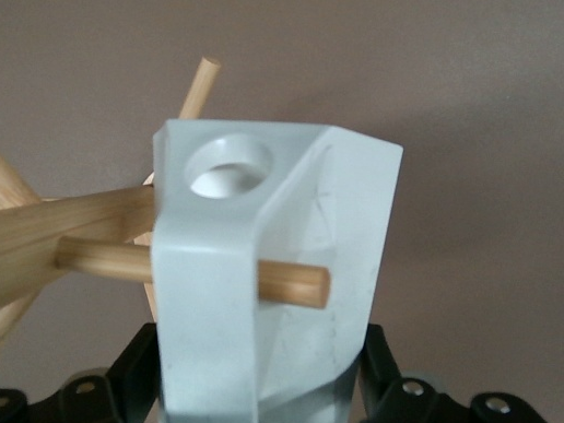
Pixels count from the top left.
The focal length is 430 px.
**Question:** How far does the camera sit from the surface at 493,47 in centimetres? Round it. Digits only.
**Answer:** 36

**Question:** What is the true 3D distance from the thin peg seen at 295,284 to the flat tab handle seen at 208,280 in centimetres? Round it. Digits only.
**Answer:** 2

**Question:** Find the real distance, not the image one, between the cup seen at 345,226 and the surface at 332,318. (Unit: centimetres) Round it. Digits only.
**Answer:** 3

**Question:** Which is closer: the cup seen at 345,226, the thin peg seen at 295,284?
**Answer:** thin peg

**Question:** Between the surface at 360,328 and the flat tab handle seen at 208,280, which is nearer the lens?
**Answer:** flat tab handle seen at 208,280

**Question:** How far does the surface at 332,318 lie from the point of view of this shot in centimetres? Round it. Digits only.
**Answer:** 14

